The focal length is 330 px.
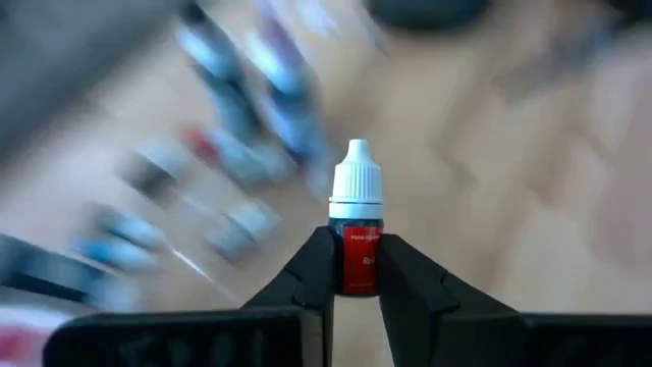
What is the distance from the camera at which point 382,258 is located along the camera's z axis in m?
0.09

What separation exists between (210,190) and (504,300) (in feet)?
0.73

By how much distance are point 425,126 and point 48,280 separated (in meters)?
0.28

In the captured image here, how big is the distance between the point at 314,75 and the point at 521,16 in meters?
0.22

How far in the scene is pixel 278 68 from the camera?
0.20 meters

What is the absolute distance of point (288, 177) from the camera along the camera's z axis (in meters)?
0.26

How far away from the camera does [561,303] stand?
209mm

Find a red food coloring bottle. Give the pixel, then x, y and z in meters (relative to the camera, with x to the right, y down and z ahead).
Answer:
(356, 229), at (0.008, 0.012, 0.094)

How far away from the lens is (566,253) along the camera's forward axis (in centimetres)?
22.3

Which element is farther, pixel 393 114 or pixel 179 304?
pixel 393 114

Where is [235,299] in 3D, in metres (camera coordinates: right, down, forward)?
(-0.062, 0.075, 0.219)

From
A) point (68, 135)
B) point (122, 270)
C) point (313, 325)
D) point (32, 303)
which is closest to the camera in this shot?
point (313, 325)

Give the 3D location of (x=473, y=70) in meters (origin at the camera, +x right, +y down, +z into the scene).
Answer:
(0.133, -0.107, 0.302)

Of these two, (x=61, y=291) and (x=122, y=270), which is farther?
(x=122, y=270)

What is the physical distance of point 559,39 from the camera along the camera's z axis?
31.5cm

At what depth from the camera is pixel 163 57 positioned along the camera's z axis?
0.33 m

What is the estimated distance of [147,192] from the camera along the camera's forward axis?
0.849 feet

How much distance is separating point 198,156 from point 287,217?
9.5cm
